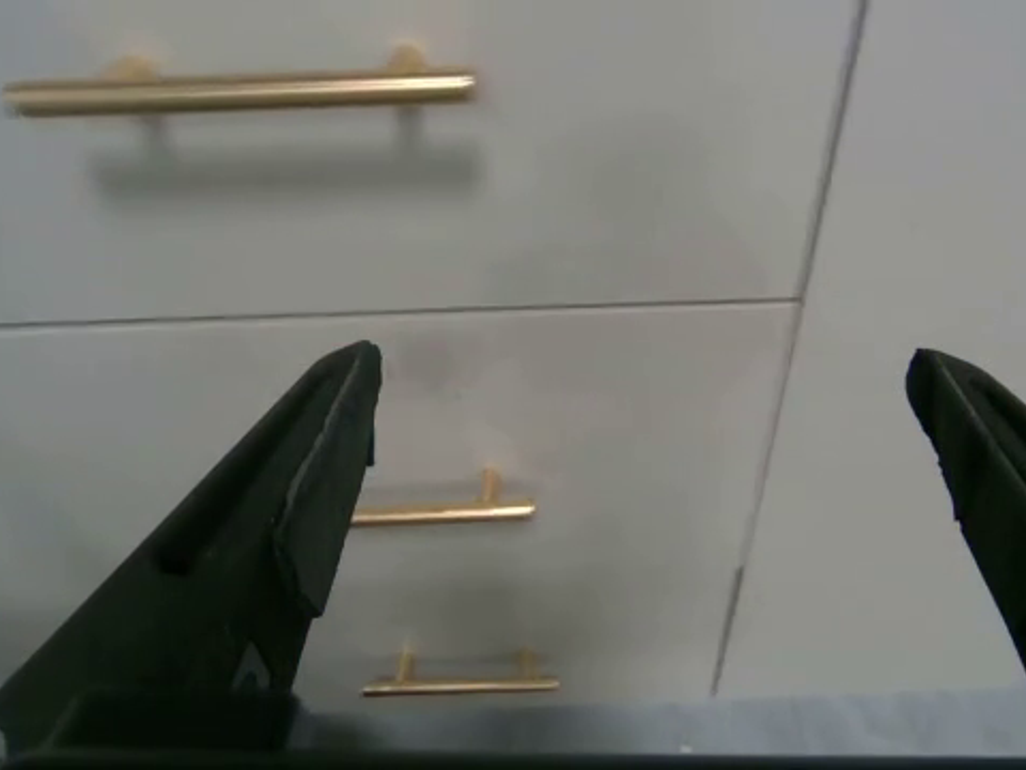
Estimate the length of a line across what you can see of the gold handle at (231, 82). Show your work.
Actual size ≈ 14.2 cm
Edge pixels: (4, 92), (472, 73)
Size in pixels = sqrt((472 - 4)^2 + (92 - 73)^2) = 468 px
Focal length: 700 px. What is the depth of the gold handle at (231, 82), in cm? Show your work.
Distance = focal length * actual size / size in pixels = 700 * 14.2 / 468 = 21.2 cm
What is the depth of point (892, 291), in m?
0.329
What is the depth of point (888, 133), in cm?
27.2
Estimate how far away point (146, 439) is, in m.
0.353
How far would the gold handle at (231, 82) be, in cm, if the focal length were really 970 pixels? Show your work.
Distance = focal length * actual size / size in pixels = 970 * 14.2 / 468 = 29.4 cm
